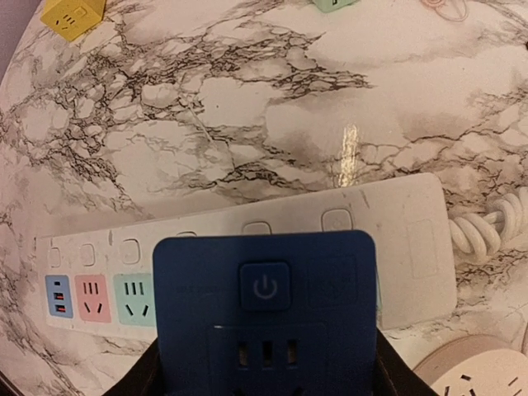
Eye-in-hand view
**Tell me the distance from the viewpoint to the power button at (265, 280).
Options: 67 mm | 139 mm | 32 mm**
67 mm

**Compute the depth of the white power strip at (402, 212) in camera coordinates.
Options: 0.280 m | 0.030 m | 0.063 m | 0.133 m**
0.133 m

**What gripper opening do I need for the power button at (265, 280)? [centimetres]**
1.2 cm

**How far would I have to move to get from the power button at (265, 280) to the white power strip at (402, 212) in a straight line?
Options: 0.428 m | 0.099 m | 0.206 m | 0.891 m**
0.099 m

